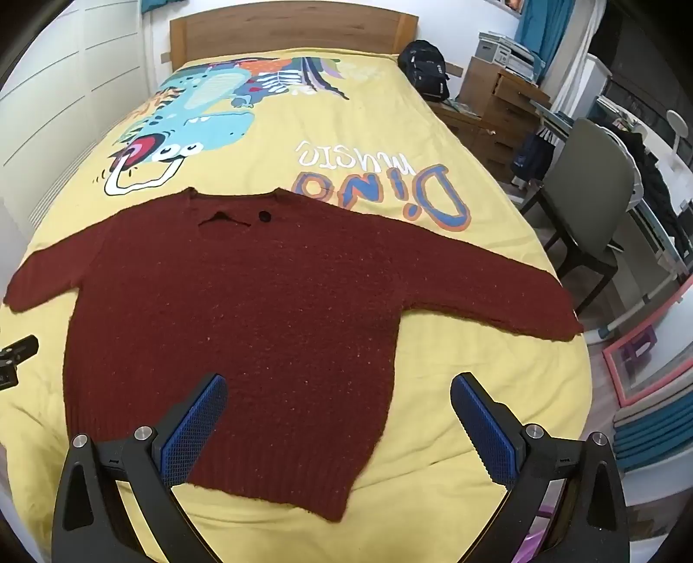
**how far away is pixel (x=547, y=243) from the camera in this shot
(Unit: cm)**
134.5

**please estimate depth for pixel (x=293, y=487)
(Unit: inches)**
8.8

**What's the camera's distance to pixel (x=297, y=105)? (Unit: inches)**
28.8

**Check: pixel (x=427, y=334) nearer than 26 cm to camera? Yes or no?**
No.

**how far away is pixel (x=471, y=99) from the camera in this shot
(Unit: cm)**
131.7

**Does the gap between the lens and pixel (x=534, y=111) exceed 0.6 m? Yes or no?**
Yes.

